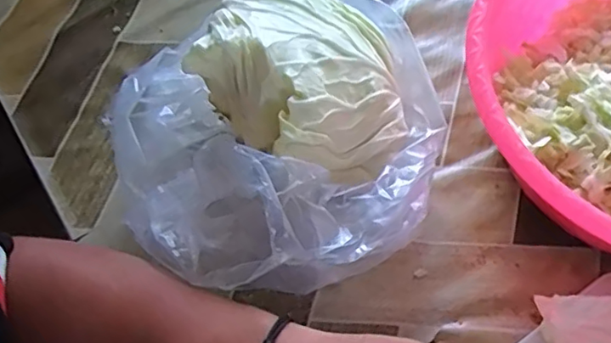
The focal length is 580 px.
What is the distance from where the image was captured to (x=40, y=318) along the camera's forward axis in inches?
11.64

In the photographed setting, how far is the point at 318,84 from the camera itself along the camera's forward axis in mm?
328

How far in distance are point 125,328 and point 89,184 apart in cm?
14.3

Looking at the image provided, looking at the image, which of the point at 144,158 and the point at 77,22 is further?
the point at 77,22

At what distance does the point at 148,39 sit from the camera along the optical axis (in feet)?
1.52

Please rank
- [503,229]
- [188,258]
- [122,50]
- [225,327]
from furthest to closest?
[122,50], [503,229], [188,258], [225,327]

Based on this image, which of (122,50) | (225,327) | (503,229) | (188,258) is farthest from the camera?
(122,50)

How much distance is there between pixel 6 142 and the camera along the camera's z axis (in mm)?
738

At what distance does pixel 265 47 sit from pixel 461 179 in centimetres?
16.1

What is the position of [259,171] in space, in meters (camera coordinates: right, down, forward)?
(-0.023, 0.000, 0.293)

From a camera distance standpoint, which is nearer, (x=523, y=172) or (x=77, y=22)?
(x=523, y=172)

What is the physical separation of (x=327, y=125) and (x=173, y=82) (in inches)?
5.38

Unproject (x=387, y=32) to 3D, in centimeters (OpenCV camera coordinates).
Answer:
(5.7, -9.6, 40.3)

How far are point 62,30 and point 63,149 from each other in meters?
0.12

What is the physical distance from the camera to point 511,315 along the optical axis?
34.1 cm

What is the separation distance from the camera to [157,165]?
38.2 cm

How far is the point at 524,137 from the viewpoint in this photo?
1.077 ft

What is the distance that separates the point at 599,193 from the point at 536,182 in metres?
0.06

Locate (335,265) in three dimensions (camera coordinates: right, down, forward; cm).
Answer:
(1.7, 5.1, 31.7)

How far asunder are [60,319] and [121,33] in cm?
24.9

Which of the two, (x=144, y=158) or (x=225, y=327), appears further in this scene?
(x=144, y=158)

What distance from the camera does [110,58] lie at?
455mm

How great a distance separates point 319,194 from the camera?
12.57 inches
